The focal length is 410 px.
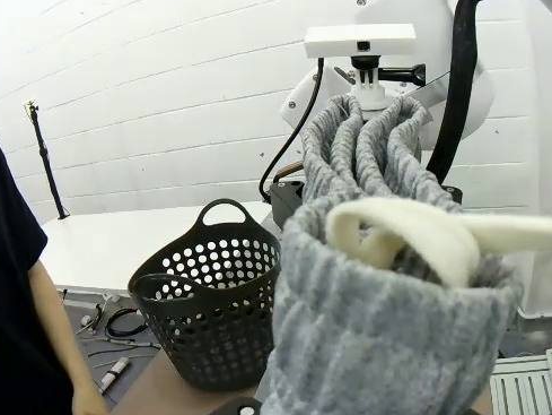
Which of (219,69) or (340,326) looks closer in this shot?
(340,326)

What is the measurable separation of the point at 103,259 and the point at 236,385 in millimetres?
770

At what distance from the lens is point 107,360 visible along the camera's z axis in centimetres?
198.8

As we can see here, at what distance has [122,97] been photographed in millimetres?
1890

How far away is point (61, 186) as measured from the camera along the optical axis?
2219mm

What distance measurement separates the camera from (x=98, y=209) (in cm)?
220.1

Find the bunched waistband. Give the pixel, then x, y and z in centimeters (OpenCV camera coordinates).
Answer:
(386,319), at (1.8, 1.8, 6.2)

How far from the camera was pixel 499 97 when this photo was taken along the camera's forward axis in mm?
1401

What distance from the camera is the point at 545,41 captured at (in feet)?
4.07

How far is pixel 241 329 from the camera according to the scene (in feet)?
1.80

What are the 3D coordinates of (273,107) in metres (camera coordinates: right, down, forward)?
(-0.009, -0.424, 1.709)

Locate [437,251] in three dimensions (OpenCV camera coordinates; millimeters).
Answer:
(28, 8, 67)

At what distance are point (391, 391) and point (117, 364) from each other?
7.166ft

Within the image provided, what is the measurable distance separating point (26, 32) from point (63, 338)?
2065 mm

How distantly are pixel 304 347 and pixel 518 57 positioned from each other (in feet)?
5.47

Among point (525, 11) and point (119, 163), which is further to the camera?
point (119, 163)

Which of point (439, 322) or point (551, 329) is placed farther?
point (551, 329)

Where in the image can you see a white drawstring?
[443, 233]

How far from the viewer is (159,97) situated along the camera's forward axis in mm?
1834
